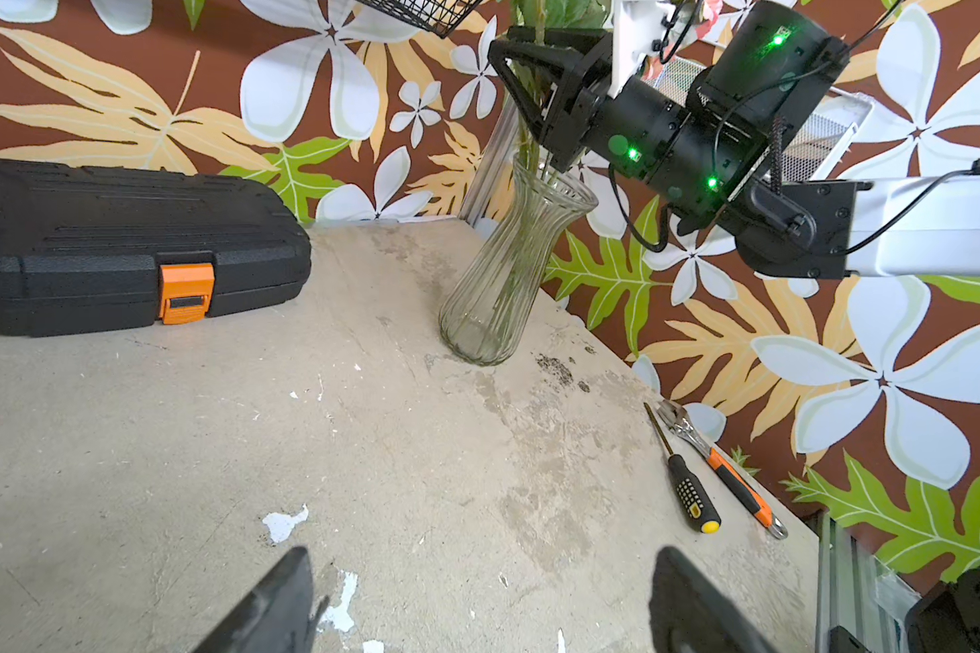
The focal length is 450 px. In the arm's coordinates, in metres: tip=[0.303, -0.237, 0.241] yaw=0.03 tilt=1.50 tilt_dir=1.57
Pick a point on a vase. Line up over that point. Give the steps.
Vase: pixel (484, 313)
Going straight down, the gripper lands: below the image
Error right in the image ≈ 0.068 m
Error up in the image ≈ 0.382 m
Image right, in the arm's axes = (cos(yaw), sin(yaw)) = (cos(0.03), sin(0.03)) = (1.000, 0.030)
Image up, in the arm's axes = (-sin(yaw), cos(yaw)) = (-0.030, 1.000)
Move = error right × image right + error up × image up = 0.068 × (1.000, 0.030) + 0.382 × (-0.030, 1.000) = (0.057, 0.384) m
Target = tip + move = (0.303, -0.237) + (0.057, 0.384) = (0.360, 0.147) m
Distance to move = √(0.057² + 0.384²) = 0.388 m
Lined up already (within 0.02 m)? 0.388 ≥ 0.02, so no
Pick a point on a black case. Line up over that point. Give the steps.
Black case: pixel (54, 237)
Going straight down, the gripper lands: below the image
Error right in the image ≈ -0.264 m
Error up in the image ≈ 0.242 m
Image right, in the arm's axes = (cos(yaw), sin(yaw)) = (cos(0.03), sin(0.03)) = (1.000, 0.030)
Image up, in the arm's axes = (-sin(yaw), cos(yaw)) = (-0.030, 1.000)
Move = error right × image right + error up × image up = -0.264 × (1.000, 0.030) + 0.242 × (-0.030, 1.000) = (-0.271, 0.234) m
Target = tip + move = (0.303, -0.237) + (-0.271, 0.234) = (0.032, -0.003) m
Distance to move = √((-0.271)² + 0.234²) = 0.358 m
Lined up already (within 0.02 m)? 0.358 ≥ 0.02, so no
